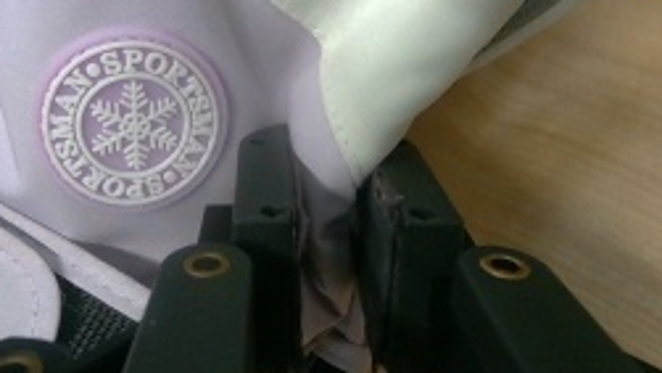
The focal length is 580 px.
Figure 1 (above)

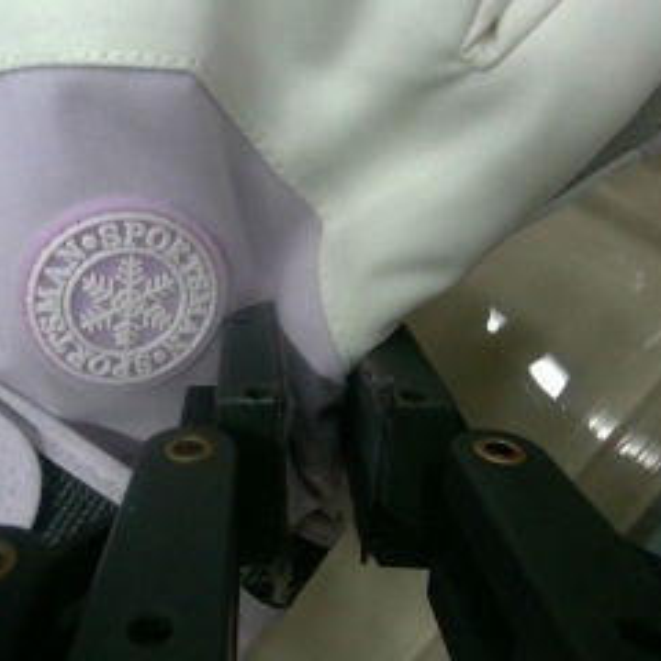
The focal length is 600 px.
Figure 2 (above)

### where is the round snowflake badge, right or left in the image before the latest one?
Left.

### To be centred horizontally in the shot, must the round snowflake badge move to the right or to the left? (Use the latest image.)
Right.

